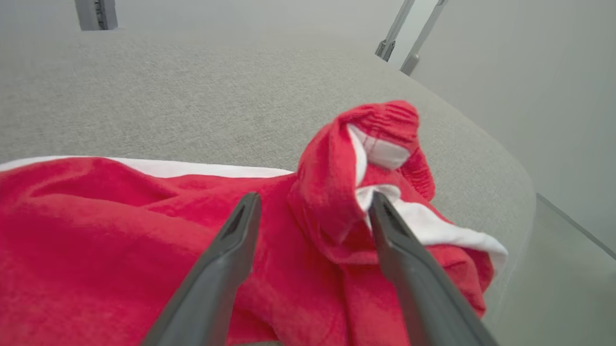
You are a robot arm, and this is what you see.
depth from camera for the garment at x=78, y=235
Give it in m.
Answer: 0.113
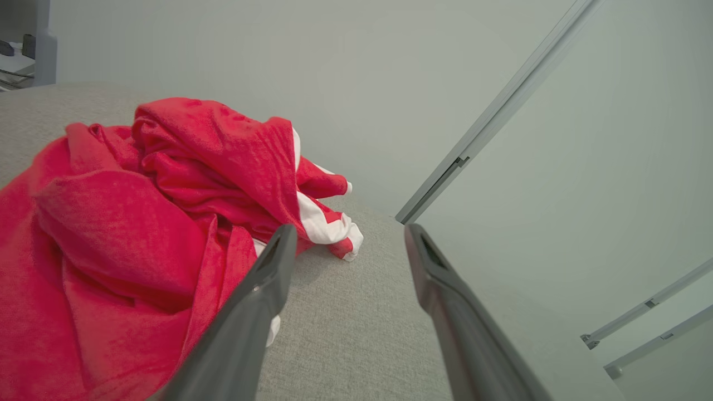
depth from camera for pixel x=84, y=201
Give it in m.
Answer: 0.120
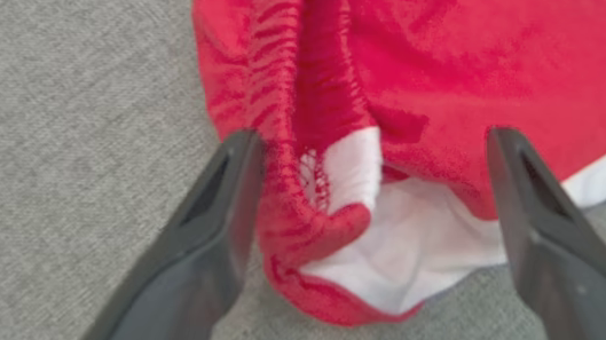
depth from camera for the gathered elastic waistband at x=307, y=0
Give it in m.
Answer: 0.117
